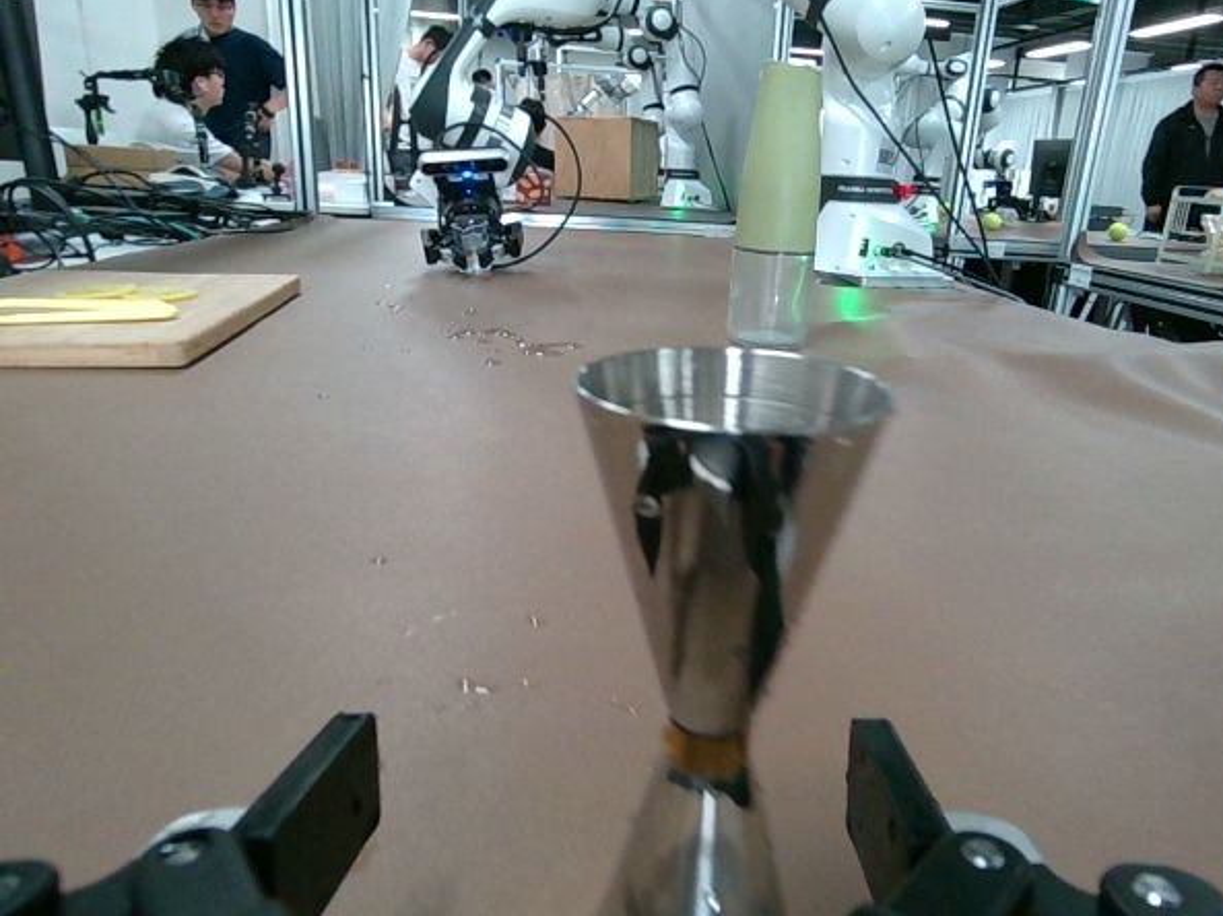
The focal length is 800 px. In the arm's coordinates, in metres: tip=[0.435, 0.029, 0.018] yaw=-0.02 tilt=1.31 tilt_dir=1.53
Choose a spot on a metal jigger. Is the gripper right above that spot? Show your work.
Metal jigger: pixel (731, 450)
Going straight down, the gripper lands at: (615, 850)
Gap right in the picture ≈ 0.015 m
Gap up in the picture ≈ -0.040 m, ignoring height (the point only appears above the landing spot because of the viewpoint)
Picture right, in the arm's axes = (cos(yaw), sin(yaw)) = (cos(-0.02), sin(-0.02)) = (1.000, -0.020)
Picture up, in the arm's axes = (-sin(yaw), cos(yaw)) = (0.020, 1.000)
Move = gap right × picture right + gap up × picture up = 0.015 × (1.000, -0.020) + (-0.040) × (0.020, 1.000) = (0.014, -0.040) m
New position = tip + move = (0.435, 0.029) + (0.014, -0.040) = (0.449, -0.011) m
Distance to move = √(0.014² + (-0.040)²) = 0.042 m
Lined up (within 0.02 m)? 0.042 ≥ 0.02, so no
